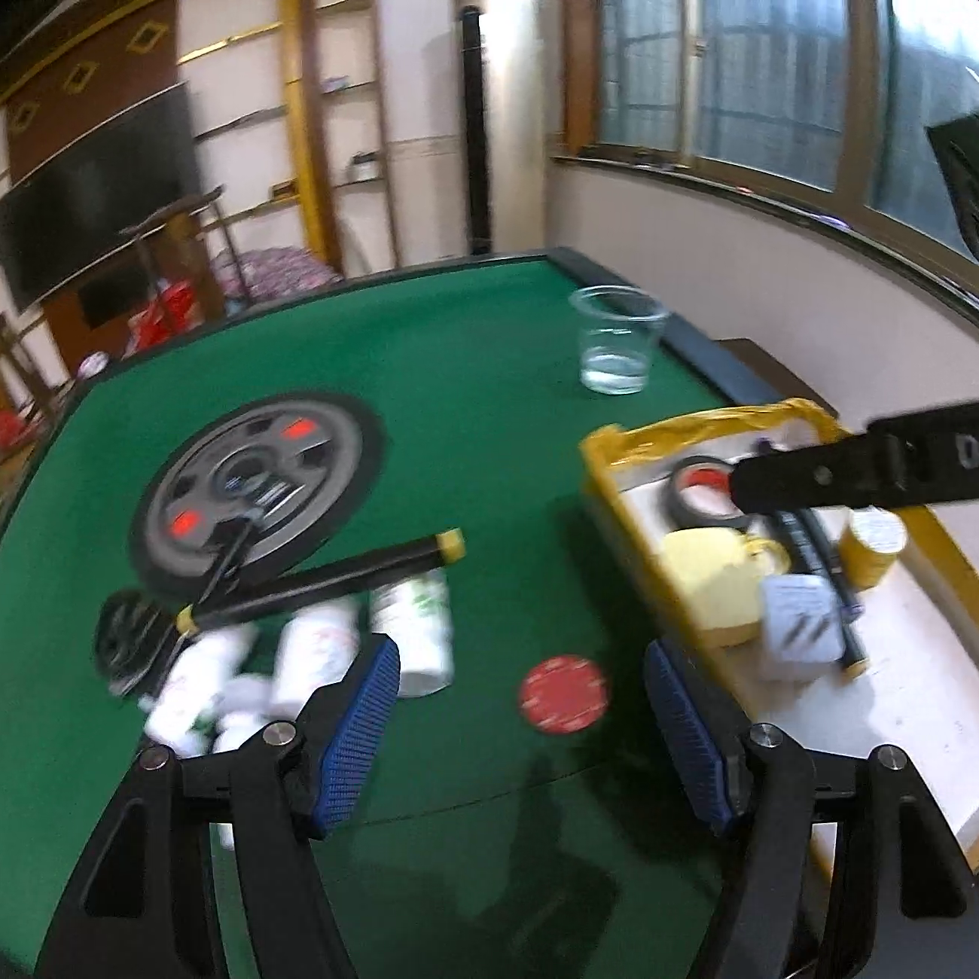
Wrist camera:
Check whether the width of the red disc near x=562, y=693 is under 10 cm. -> yes
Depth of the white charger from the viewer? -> Around 18.2 cm.
